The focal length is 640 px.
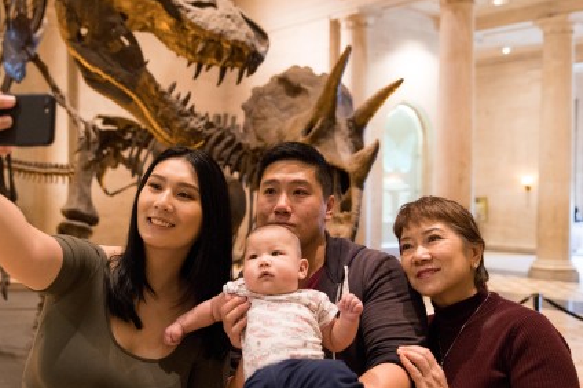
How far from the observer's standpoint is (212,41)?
12.0 ft

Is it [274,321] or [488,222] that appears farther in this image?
[488,222]

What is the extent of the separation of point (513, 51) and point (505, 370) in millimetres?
17757

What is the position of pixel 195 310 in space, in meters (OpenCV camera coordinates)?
(-0.22, 0.26, 1.44)

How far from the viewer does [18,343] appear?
18.2ft

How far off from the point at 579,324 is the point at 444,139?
3.70 metres

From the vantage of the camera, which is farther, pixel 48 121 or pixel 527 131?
pixel 527 131

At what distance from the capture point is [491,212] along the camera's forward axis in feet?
61.9

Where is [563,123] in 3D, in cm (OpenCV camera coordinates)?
(513, -134, 1268)

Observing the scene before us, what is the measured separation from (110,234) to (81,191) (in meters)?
7.86

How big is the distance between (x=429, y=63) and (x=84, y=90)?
6.96 metres

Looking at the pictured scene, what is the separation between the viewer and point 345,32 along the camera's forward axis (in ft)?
39.1

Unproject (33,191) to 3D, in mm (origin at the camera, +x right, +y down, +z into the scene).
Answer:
(-5027, -41, 12211)

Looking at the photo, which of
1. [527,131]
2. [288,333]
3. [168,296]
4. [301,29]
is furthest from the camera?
[527,131]

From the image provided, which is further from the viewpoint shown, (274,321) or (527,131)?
(527,131)

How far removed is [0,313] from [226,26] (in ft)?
15.9

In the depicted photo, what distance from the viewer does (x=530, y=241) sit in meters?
18.1

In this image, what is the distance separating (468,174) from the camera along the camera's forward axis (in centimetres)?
1056

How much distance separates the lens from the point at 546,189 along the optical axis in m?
12.8

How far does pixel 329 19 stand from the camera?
1210 cm

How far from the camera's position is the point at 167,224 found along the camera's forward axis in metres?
1.45

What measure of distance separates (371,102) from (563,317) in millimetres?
6092

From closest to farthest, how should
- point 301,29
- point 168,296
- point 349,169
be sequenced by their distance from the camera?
1. point 168,296
2. point 349,169
3. point 301,29
